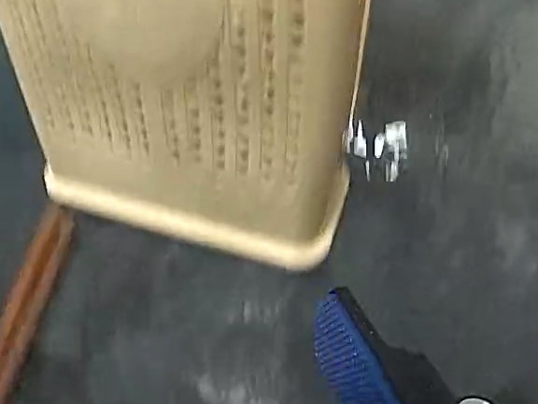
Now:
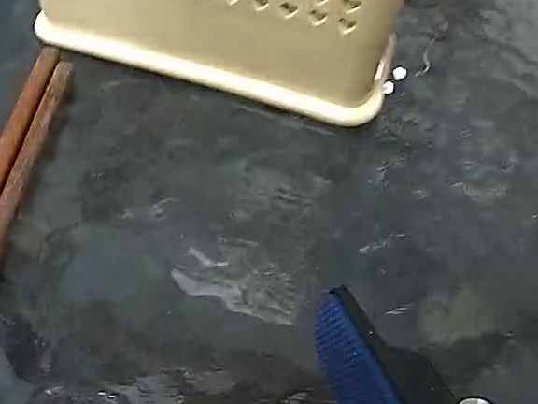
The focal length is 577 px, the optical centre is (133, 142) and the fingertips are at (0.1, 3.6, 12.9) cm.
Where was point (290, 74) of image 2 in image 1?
[250, 223]
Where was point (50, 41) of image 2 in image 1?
[55, 194]
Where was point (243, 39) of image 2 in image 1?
[209, 196]
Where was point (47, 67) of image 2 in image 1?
[54, 217]
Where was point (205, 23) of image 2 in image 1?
[179, 182]
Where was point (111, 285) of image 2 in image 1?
[111, 395]
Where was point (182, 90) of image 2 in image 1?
[165, 237]
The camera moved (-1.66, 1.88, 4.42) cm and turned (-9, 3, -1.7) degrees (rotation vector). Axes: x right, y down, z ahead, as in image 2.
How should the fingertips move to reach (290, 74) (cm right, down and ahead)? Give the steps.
Match in image 1: (250, 223)
Lens distortion: small
Without the rotation = (250, 223) rotated by (9, -3, 1.7) degrees = (217, 134)
Parallax in x = 217 - 290 = -73 px
Pixels from centre = 217 - 133 = 84 px
Depth = (focal length * move right - pixels from centre * move ahead) / parallax = (577 * (-1.66) - 84 * 4.42) / (-73) = (-957.82 - 371.28) / (-73) = -1329.1 / (-73) = 18.2 cm
Right of the camera: about 5.1 cm
Down from the camera: about -2.2 cm
From the fingertips = (right, down, depth) - fingertips = (5.1, -2.2, 18.2) - (0.1, 3.6, 12.9) = (5.0, -5.8, 5.3) cm
Is that point where the fingertips would close? no
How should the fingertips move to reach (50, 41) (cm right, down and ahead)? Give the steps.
Match in image 1: (55, 194)
Lens distortion: small
Without the rotation = (55, 194) rotated by (9, -3, 1.7) degrees = (24, 100)
Parallax in y = 100 - 41 = 59 px
Pixels from centre = 100 - 142 = -42 px
Depth = (focal length * move down - pixels from centre * move ahead) / parallax = (577 * 1.88 - (-42) * 4.42) / 59 = (1084.76 - (-185.64)) / 59 = 1270.4 / 59 = 21.5 cm
Right of the camera = (x - centre x) * depth / focal length = (50 - 133) * 21.5 / 577 = -3.1 cm
Down from the camera = (y - centre y) * depth / focal length = (41 - 142) * 21.5 / 577 = -3.8 cm
From the fingertips = (right, down, depth) - fingertips = (-3.1, -3.8, 21.5) - (0.1, 3.6, 12.9) = (-3.2, -7.4, 8.6) cm
Is that point where the fingertips would close? no
